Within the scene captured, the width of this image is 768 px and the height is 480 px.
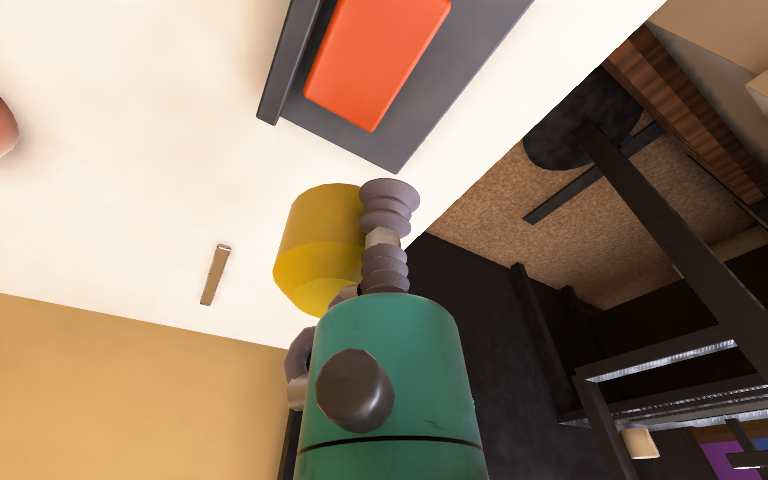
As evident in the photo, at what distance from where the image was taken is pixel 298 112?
0.805 feet

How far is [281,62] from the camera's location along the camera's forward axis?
18.2 centimetres

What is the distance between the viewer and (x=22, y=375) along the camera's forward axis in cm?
78.0

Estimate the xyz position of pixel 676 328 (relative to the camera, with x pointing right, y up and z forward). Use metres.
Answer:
(1.298, -0.393, 1.335)

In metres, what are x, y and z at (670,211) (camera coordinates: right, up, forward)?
(0.648, 0.064, 0.681)

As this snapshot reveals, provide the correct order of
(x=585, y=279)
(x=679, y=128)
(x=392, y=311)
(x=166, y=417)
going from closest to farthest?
1. (x=392, y=311)
2. (x=679, y=128)
3. (x=166, y=417)
4. (x=585, y=279)

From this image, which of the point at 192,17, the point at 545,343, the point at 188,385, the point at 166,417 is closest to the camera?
the point at 192,17

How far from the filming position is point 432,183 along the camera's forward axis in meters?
0.324

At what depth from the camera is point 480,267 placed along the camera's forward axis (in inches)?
58.99

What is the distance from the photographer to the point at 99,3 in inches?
8.08

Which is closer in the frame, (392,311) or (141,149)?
(392,311)

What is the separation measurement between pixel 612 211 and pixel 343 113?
1.528 meters

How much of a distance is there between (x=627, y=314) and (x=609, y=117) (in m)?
1.068

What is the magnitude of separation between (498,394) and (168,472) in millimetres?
1034

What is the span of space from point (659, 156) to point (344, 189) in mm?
1458

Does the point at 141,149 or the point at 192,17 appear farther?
the point at 141,149

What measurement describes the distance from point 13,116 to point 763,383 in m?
1.483

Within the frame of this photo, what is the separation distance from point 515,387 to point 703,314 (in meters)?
0.899

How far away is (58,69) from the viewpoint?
236 mm

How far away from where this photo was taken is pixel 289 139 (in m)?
0.283

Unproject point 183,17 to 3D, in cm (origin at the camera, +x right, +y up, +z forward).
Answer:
(-14.1, 15.6, 21.1)

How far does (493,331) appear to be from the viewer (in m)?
1.267

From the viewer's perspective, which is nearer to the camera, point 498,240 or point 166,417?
point 166,417
